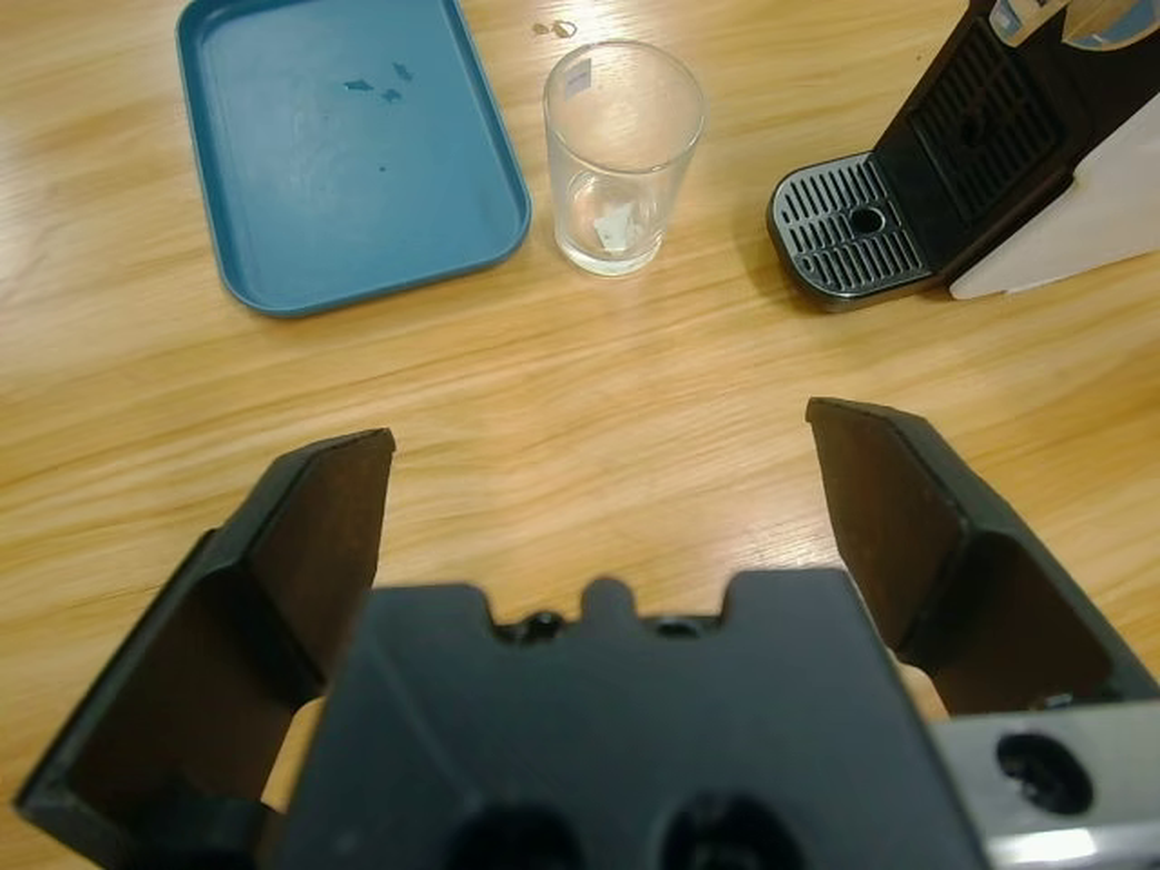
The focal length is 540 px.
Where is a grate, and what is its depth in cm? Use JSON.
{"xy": [985, 125], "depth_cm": 24.0}
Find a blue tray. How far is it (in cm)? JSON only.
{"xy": [356, 158], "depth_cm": 31.3}
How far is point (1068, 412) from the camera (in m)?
0.310
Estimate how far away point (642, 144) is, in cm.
27.8
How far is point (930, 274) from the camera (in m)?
0.295
